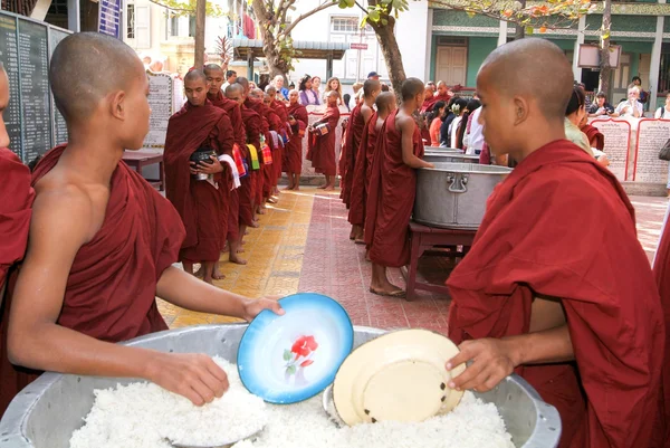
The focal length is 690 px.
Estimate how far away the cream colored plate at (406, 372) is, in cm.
154.6
